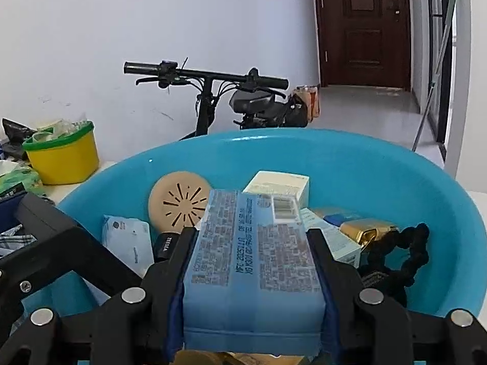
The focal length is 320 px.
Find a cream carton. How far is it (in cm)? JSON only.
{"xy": [283, 185], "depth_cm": 32.2}
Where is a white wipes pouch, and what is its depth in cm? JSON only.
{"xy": [127, 246], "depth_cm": 25.9}
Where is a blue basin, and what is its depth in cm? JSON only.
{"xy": [472, 249], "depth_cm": 14.6}
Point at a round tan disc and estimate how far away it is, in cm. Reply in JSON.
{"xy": [181, 205], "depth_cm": 33.7}
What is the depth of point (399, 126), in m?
2.72
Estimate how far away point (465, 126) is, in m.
1.17
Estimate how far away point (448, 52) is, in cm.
187.5
